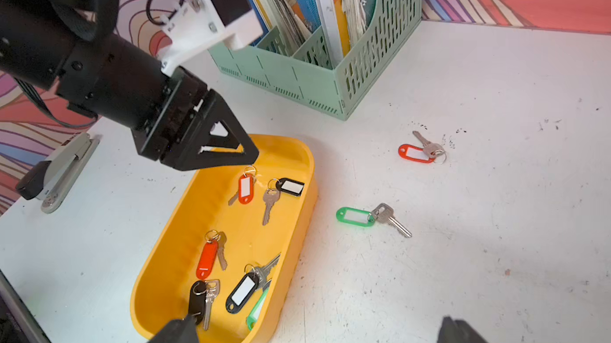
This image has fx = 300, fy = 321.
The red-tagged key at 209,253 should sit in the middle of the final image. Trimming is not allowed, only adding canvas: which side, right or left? Left.
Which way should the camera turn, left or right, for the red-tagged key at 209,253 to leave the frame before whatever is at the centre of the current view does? Right.
